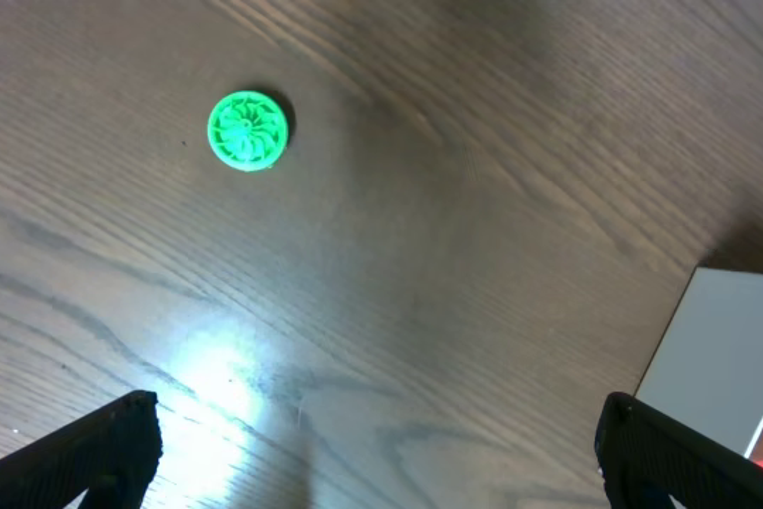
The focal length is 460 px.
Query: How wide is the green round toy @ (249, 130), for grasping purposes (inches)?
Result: roughly 2.1 in
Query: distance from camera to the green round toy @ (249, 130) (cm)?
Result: I'd say 30.2 cm.
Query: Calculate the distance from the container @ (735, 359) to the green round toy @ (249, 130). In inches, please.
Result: About 14.1 in.
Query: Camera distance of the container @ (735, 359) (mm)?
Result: Close to 306 mm.
